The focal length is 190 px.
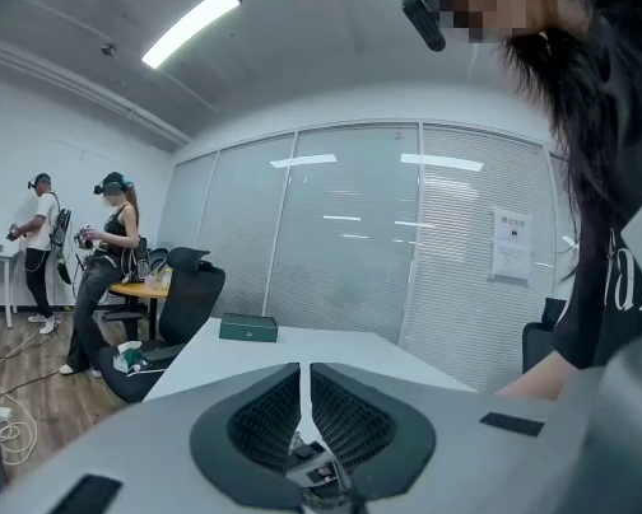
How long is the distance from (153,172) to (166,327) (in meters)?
2.539

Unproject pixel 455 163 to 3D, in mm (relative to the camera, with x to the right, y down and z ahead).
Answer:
(973, -683, 1188)

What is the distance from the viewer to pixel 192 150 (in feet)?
7.236

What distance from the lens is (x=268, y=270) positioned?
5.063ft

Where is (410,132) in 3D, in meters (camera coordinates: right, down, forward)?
(0.712, -0.976, 1.321)

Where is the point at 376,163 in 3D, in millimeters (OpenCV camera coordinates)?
(425, -711, 1378)

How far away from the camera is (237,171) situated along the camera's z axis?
1833 mm

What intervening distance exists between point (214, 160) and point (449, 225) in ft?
8.075

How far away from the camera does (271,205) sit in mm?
1622

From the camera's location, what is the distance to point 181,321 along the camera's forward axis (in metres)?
0.903

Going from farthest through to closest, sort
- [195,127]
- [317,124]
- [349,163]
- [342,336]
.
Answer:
[195,127] > [317,124] > [349,163] > [342,336]

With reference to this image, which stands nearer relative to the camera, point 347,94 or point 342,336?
point 342,336

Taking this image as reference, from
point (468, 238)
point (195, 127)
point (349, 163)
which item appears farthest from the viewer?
point (195, 127)

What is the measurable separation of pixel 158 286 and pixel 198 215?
43.45 inches

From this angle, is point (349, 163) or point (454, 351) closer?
point (454, 351)

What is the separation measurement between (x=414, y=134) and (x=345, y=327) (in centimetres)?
156.0

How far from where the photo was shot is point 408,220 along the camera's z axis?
4.131 feet

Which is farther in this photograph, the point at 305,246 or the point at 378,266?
the point at 305,246

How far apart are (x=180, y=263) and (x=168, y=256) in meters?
0.135

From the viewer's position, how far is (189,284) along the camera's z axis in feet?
3.190

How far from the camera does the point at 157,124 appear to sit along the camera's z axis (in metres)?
1.722

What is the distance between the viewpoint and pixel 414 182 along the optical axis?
127.4 centimetres

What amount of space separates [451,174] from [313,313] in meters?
1.414
